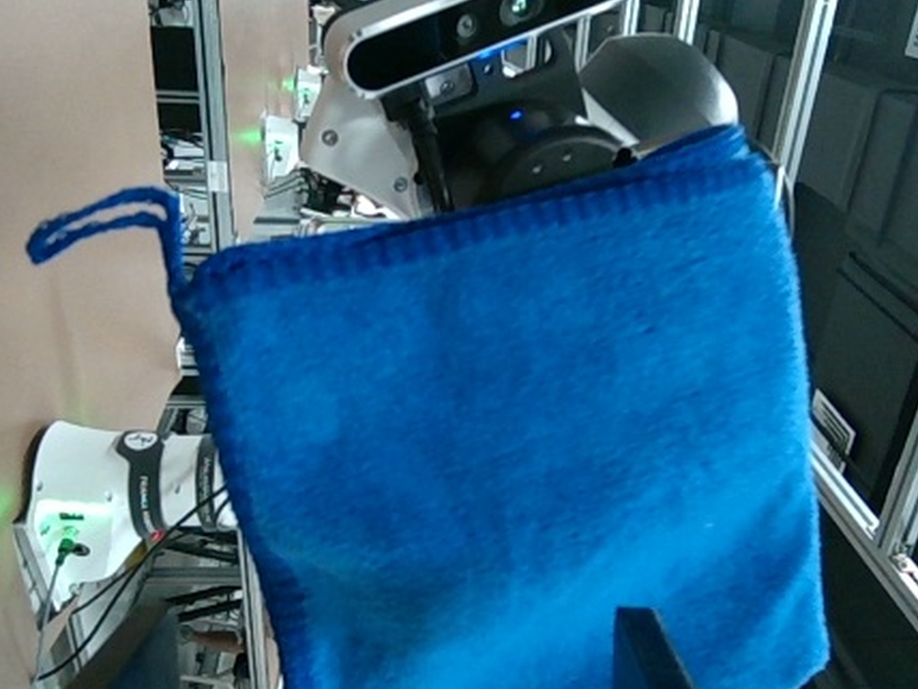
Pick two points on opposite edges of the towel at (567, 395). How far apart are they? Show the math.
Actual size ≈ 11.4 cm
Edge pixels: (242, 536), (799, 295)
Size in pixels = sqrt((799 - 242)^2 + (536 - 295)^2) = 607 px
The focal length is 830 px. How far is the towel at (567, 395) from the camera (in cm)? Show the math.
Depth = focal length * actual size / size in pixels = 830 * 11.4 / 607 = 15.6 cm
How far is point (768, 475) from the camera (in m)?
0.165
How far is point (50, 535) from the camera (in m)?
0.972
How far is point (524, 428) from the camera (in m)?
0.147
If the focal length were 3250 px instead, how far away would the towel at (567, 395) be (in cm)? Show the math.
Depth = focal length * actual size / size in pixels = 3250 * 11.4 / 607 = 61.0 cm
